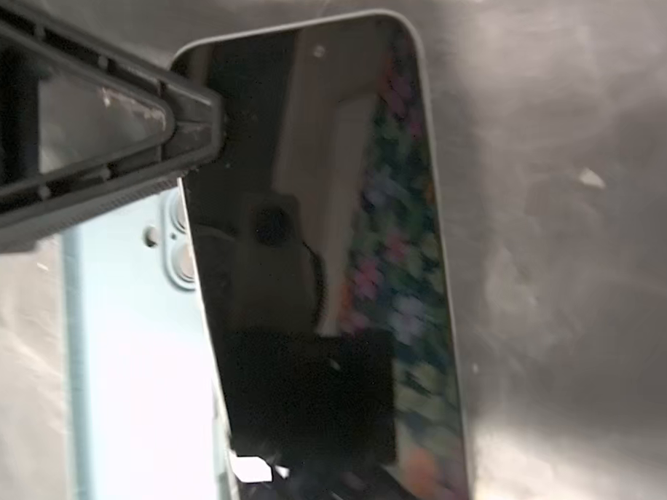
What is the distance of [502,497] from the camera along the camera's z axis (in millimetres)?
157

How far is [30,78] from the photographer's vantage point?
0.438 ft

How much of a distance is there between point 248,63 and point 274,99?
0.040 feet

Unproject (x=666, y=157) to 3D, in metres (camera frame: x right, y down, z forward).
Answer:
(0.088, -0.023, 0.146)

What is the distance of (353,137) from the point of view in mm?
143

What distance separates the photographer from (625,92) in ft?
0.488

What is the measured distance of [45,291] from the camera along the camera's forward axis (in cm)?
20.8

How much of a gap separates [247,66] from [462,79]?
0.216 feet

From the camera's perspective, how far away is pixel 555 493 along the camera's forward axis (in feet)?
0.501

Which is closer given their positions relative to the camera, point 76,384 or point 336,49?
point 336,49

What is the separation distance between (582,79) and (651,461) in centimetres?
10.3

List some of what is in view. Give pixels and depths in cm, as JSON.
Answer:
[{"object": "phone", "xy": [335, 289], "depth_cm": 14.2}]

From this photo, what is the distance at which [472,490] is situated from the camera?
0.484 ft

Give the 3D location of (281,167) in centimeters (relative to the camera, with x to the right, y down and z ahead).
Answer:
(-1.5, -2.2, 14.2)

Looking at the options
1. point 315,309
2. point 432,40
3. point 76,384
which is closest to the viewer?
point 315,309

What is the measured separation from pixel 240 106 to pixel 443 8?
0.070 meters

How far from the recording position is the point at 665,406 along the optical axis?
146 millimetres

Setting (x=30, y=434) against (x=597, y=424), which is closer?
(x=597, y=424)
